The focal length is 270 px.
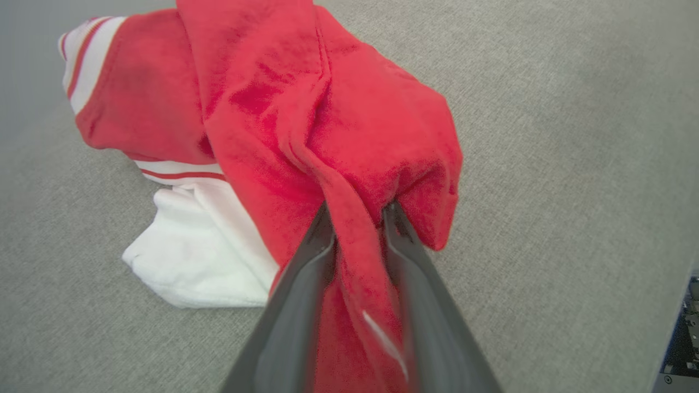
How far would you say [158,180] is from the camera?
14.7cm

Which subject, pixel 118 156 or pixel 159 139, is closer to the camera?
pixel 159 139

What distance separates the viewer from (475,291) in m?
0.134

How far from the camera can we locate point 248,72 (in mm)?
115

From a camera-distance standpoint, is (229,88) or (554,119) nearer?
(229,88)

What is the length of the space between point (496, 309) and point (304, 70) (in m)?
0.148

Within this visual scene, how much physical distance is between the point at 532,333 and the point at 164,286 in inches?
7.02

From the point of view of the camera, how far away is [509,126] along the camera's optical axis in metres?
0.171

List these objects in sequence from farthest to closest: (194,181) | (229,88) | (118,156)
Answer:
(118,156), (194,181), (229,88)

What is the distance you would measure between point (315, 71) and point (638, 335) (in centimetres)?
20.3

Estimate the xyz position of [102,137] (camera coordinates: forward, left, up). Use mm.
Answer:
(129, 124, 25)

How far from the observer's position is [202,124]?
0.120 meters

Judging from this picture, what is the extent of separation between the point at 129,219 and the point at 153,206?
0.015 metres

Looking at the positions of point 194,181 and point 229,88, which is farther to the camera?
point 194,181

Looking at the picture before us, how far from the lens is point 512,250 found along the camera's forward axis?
142 mm

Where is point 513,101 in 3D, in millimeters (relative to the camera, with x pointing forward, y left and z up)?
(176, -111, 58)

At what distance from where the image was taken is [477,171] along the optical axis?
160 millimetres

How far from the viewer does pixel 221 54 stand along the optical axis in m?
0.118

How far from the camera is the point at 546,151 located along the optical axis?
164 mm

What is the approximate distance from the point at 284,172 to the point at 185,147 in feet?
0.188

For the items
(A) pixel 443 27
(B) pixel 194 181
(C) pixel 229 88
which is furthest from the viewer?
(A) pixel 443 27

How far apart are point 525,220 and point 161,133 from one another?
197 mm

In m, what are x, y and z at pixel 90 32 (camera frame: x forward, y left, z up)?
(0.120, 0.124, 0.075)
